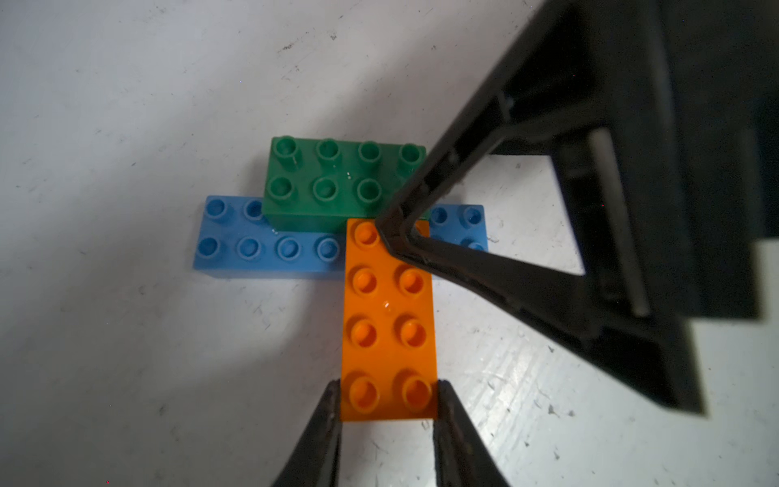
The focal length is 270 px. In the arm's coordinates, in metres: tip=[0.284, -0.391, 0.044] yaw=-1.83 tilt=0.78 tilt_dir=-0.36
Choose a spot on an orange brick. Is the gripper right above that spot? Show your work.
Orange brick: pixel (388, 321)
Spot straight below the gripper: (388, 392)
Gap right in the image ≈ -0.001 m
Gap up in the image ≈ 0.023 m
Image right, in the arm's axes = (cos(yaw), sin(yaw)) = (cos(-1.83), sin(-1.83)) = (-0.256, -0.967)
Image up, in the arm's axes = (-sin(yaw), cos(yaw)) = (0.967, -0.256)
Move = gap right × image right + gap up × image up = -0.001 × (-0.256, -0.967) + 0.023 × (0.967, -0.256) = (0.022, -0.005) m
Goal = tip + move = (0.284, -0.391) + (0.022, -0.005) = (0.306, -0.396) m
Distance to move = √(0.022² + (-0.005)²) = 0.023 m
Lined up (within 0.02 m)? 0.023 ≥ 0.02, so no
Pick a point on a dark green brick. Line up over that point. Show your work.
Dark green brick: pixel (337, 181)
Spot straight below the gripper: (388, 392)
Gap right in the image ≈ -0.020 m
Gap up in the image ≈ 0.070 m
Image right, in the arm's axes = (cos(yaw), sin(yaw)) = (cos(-1.83), sin(-1.83)) = (-0.256, -0.967)
Image up, in the arm's axes = (-sin(yaw), cos(yaw)) = (0.967, -0.256)
Move = gap right × image right + gap up × image up = -0.020 × (-0.256, -0.967) + 0.070 × (0.967, -0.256) = (0.073, 0.001) m
Goal = tip + move = (0.284, -0.391) + (0.073, 0.001) = (0.357, -0.390) m
Distance to move = √(0.073² + 0.001²) = 0.073 m
Already lined up (within 0.02 m)? 0.073 ≥ 0.02, so no
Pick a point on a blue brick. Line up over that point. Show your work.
Blue brick: pixel (260, 248)
Spot straight below the gripper: (388, 392)
Gap right in the image ≈ -0.050 m
Gap up in the image ≈ 0.049 m
Image right, in the arm's axes = (cos(yaw), sin(yaw)) = (cos(-1.83), sin(-1.83)) = (-0.256, -0.967)
Image up, in the arm's axes = (-sin(yaw), cos(yaw)) = (0.967, -0.256)
Move = gap right × image right + gap up × image up = -0.050 × (-0.256, -0.967) + 0.049 × (0.967, -0.256) = (0.060, 0.036) m
Goal = tip + move = (0.284, -0.391) + (0.060, 0.036) = (0.344, -0.355) m
Distance to move = √(0.060² + 0.036²) = 0.070 m
Already lined up (within 0.02 m)? 0.070 ≥ 0.02, so no
